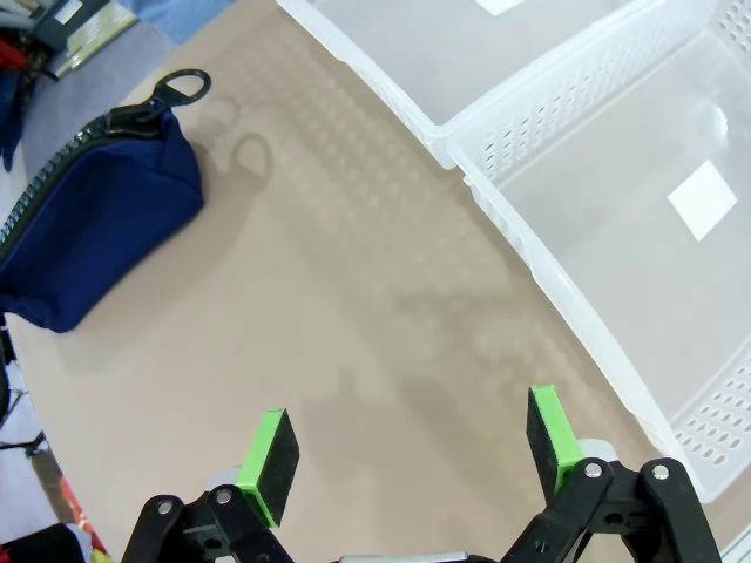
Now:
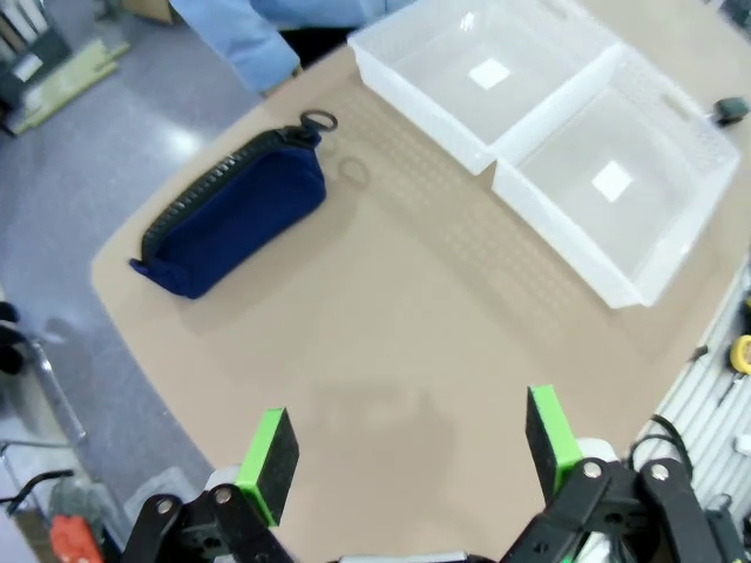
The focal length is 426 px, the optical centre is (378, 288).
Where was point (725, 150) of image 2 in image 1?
out of view
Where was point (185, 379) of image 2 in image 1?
[66, 421]
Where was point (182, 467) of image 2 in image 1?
hidden
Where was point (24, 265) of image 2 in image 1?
hidden
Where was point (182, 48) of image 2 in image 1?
out of view
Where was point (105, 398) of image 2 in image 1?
hidden
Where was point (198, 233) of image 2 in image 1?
[39, 264]
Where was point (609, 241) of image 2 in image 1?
[679, 314]
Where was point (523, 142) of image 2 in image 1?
[534, 114]
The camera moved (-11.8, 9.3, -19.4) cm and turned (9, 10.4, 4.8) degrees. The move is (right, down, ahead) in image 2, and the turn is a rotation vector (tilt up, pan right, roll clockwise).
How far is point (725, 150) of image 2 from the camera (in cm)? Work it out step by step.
In image 1: out of view, so can't triangulate
Depth by eye ≈ 39.4 cm
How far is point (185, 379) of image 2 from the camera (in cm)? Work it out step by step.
In image 1: (66, 421)
Lens distortion: too large to triangulate
Depth by eye ≈ 42.0 cm
